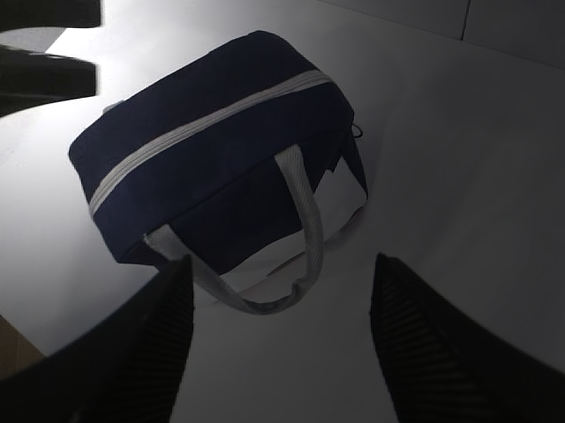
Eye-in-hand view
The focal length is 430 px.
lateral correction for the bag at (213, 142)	left: 2in
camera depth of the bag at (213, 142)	13in
